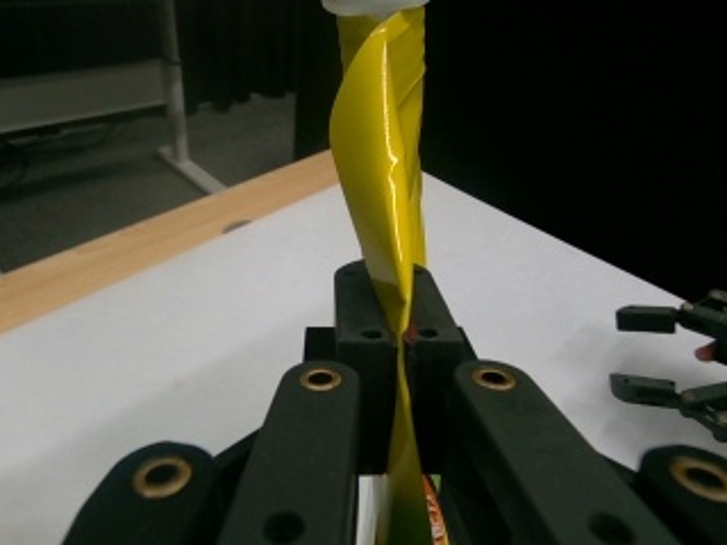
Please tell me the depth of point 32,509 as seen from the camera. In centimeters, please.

About 25.9 centimeters

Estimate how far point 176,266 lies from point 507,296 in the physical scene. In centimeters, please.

About 30.3 centimeters

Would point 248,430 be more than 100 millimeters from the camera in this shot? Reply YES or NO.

YES

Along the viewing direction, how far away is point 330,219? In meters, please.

About 0.519 meters

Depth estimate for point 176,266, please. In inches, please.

About 16.8 inches

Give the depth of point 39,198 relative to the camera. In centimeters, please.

About 144.1 centimeters

